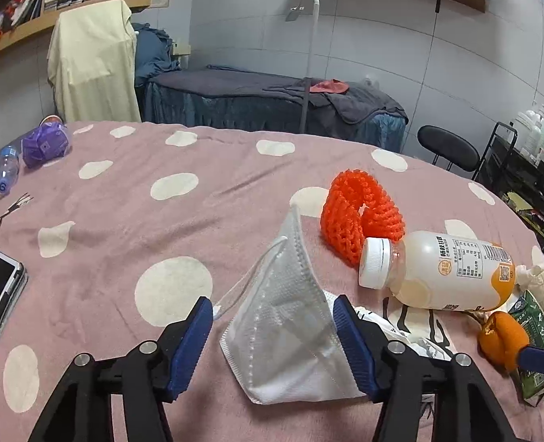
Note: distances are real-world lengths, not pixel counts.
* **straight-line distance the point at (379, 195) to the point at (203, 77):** 1.49 metres
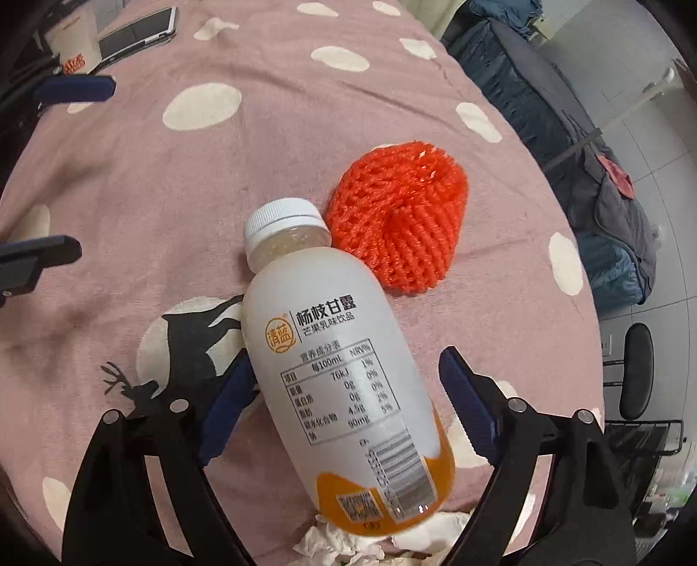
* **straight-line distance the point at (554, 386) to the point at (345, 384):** 0.22 metres
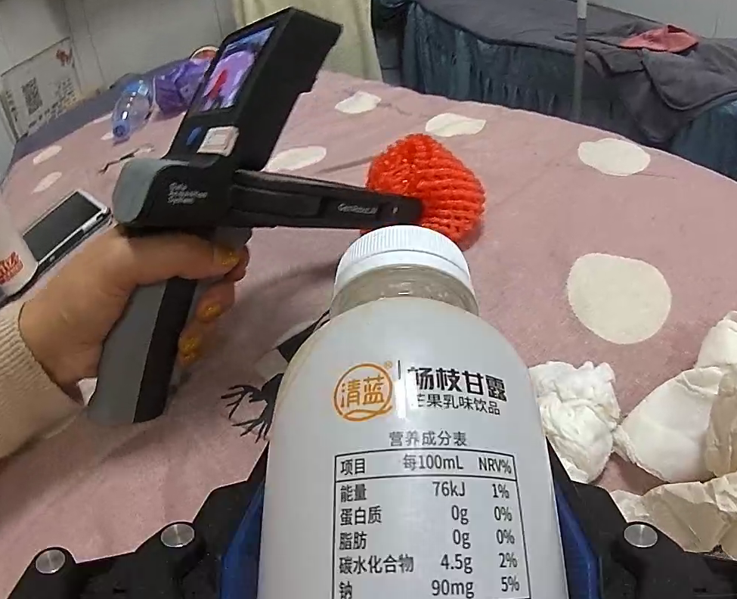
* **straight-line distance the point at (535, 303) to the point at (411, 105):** 0.43 metres
